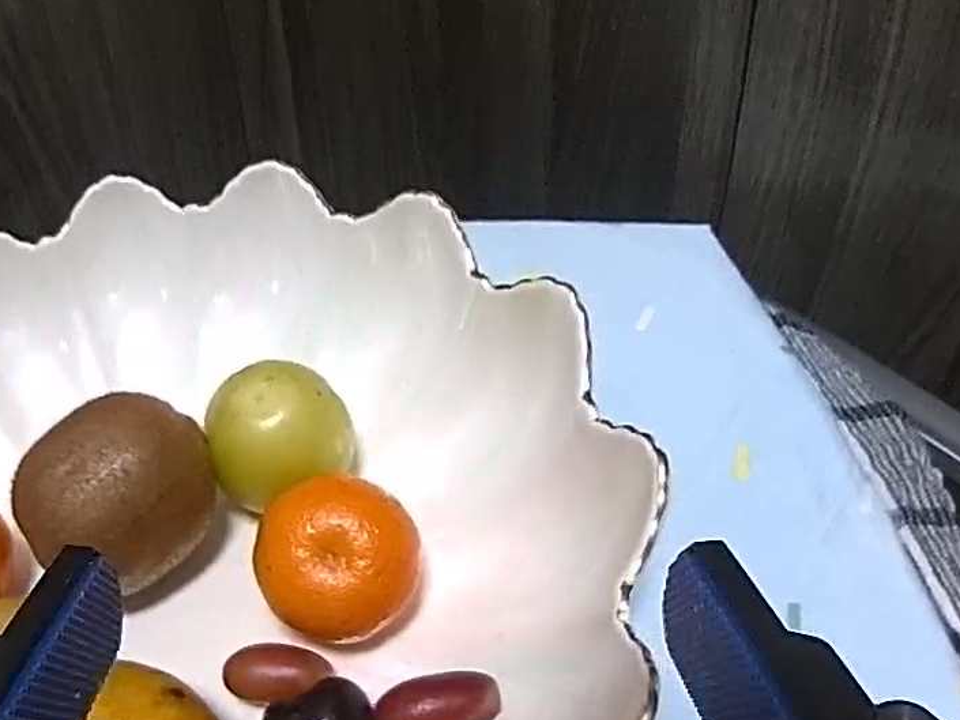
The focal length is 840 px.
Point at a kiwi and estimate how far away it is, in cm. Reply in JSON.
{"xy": [115, 492], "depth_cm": 22.3}
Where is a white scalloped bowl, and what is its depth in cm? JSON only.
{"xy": [516, 423], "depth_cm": 25.0}
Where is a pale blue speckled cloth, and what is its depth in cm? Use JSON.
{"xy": [707, 369], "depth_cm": 30.5}
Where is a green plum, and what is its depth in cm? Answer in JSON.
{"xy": [281, 433], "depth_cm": 24.7}
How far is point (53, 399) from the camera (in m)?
0.301
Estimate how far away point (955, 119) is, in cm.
27.3
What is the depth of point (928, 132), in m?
0.286
